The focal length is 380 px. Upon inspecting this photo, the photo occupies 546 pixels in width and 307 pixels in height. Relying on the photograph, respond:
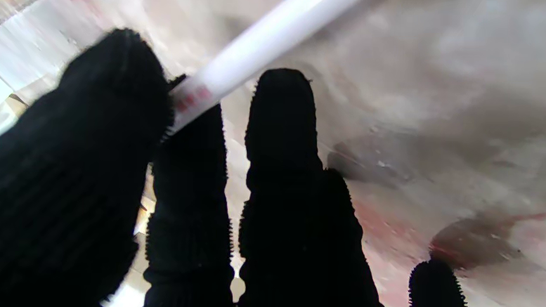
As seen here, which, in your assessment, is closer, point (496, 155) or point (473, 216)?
point (496, 155)

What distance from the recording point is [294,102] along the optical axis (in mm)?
111

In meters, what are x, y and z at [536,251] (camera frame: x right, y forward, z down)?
(0.077, 0.111, 0.029)

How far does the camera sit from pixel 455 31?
3.15 inches

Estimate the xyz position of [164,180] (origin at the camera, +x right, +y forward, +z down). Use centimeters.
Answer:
(-3.4, 12.0, 0.9)

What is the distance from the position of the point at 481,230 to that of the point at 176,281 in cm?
9.6

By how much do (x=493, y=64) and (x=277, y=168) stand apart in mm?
56

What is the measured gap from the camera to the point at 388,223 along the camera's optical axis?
0.509 feet

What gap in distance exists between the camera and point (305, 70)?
11.9cm

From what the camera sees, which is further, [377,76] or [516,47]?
[377,76]

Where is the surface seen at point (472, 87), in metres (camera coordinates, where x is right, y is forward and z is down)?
(0.044, 0.086, -0.014)

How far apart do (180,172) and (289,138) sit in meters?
0.04

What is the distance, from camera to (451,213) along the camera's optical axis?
0.409ft

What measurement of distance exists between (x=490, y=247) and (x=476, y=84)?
0.217ft

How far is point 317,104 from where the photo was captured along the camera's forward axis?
0.13 meters

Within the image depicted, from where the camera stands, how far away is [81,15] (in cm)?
20.5

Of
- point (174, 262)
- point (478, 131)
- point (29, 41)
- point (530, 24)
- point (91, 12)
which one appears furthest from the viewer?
point (29, 41)

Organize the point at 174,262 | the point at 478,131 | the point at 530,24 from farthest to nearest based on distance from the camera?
the point at 174,262 → the point at 478,131 → the point at 530,24

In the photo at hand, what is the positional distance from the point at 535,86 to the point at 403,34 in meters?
0.03

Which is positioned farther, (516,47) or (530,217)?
(530,217)

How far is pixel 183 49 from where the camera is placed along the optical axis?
0.523 feet

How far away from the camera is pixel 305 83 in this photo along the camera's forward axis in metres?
0.12

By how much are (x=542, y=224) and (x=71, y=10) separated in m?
0.23
